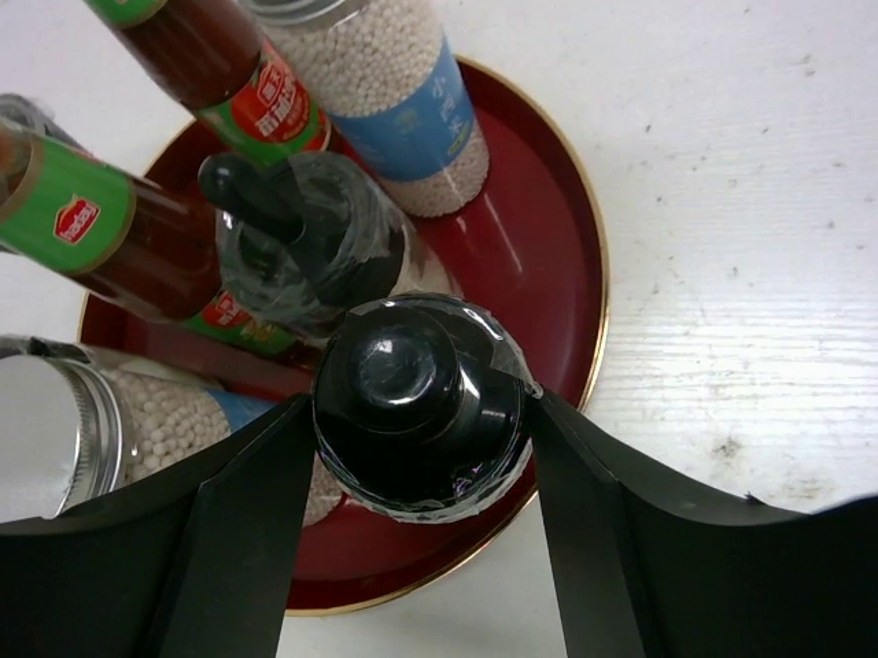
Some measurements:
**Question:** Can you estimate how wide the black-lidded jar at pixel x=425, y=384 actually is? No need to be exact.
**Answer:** About 5 cm

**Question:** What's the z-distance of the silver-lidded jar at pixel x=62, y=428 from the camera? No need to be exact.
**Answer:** About 14 cm

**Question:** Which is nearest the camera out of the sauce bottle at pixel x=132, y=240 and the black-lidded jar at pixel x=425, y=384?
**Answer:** The black-lidded jar

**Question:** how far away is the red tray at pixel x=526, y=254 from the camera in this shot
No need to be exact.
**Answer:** About 27 cm

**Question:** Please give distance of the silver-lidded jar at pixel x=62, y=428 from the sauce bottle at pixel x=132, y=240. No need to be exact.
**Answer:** About 7 cm

